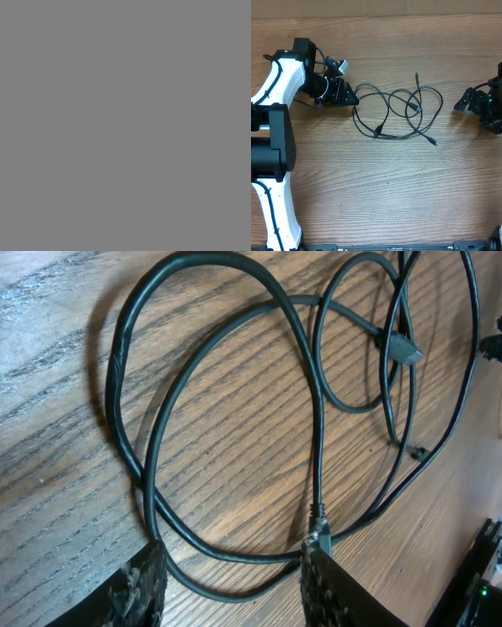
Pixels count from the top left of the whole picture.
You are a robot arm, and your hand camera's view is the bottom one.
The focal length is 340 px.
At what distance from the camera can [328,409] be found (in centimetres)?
19.6

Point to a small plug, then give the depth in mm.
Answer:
[405,350], 221 mm

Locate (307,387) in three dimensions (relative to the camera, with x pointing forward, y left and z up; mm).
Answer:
(179, -29, 27)

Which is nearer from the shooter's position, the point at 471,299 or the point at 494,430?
the point at 471,299

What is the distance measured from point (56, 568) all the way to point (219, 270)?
0.12m

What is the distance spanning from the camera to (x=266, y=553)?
0.605ft

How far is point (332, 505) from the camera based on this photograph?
0.22 metres

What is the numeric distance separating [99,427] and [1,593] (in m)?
0.06

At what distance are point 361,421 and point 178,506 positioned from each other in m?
0.14

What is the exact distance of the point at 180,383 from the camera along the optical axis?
124 millimetres

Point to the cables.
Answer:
[320,450]

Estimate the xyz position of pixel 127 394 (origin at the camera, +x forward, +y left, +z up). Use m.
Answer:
(0.114, 0.042, 0.015)

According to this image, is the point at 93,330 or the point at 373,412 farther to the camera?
the point at 373,412

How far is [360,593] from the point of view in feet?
0.22

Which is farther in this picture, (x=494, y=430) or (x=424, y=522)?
(x=494, y=430)

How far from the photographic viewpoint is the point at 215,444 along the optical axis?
0.474 feet

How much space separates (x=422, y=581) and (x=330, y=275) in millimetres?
369

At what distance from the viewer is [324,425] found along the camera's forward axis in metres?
0.20

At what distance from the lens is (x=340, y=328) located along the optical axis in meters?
0.19
